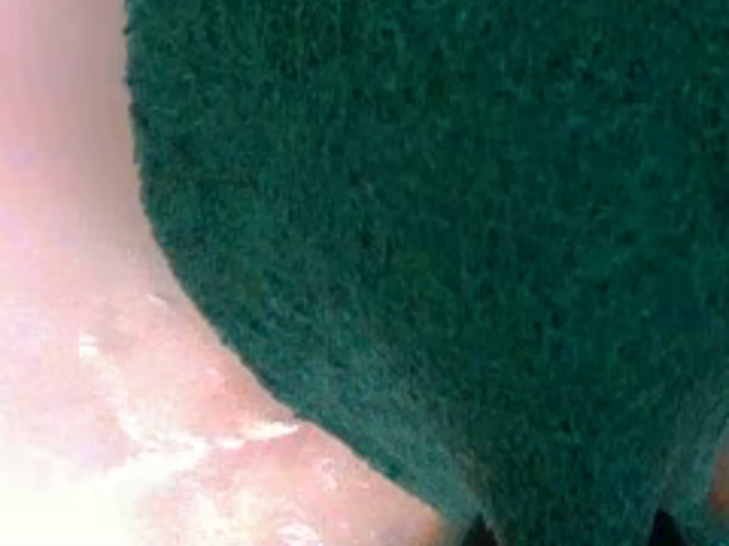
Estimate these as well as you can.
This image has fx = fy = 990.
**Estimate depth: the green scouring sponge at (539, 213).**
Looks like 7.2 centimetres.

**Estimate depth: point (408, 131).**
Looks like 7.4 centimetres.

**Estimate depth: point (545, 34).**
Looks like 6.9 centimetres.

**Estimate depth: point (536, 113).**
Looks like 7.0 centimetres.

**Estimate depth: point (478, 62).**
Looks like 7.1 centimetres.

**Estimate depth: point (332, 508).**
Looks like 11.5 centimetres.

